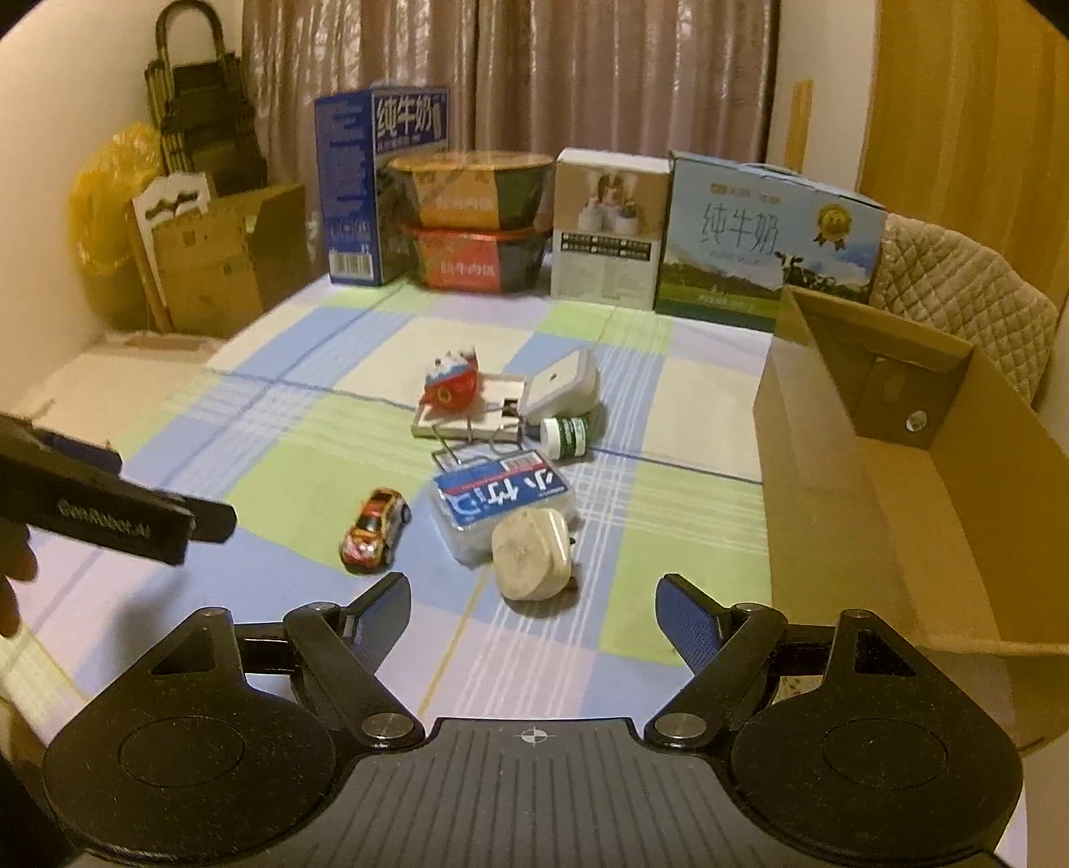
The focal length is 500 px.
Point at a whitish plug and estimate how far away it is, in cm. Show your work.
Position in the image: (532, 552)
Edge pixels: (532, 507), (532, 602)
Span in pixels = 602 - 507 = 95 px
True span ~ 5.3 cm
Distance = focal length * true span / span in pixels = 500 * 5.3 / 95 = 27.9 cm
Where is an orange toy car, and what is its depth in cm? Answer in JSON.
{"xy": [375, 529], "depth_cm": 29.7}
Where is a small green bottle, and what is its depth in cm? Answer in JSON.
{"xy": [566, 435], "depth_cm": 36.9}
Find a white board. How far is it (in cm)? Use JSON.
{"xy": [498, 424], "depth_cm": 41.1}
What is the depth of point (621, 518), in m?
0.34
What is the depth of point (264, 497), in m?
0.34
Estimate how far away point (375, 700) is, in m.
0.06
